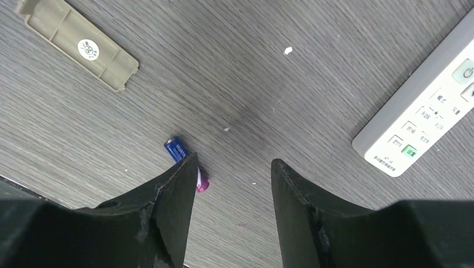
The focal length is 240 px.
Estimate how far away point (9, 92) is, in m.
0.143
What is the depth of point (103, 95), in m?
0.147
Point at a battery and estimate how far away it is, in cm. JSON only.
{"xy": [175, 147], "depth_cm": 16.0}
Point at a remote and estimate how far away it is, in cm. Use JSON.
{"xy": [431, 100], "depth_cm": 14.2}
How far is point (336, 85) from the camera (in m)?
0.154
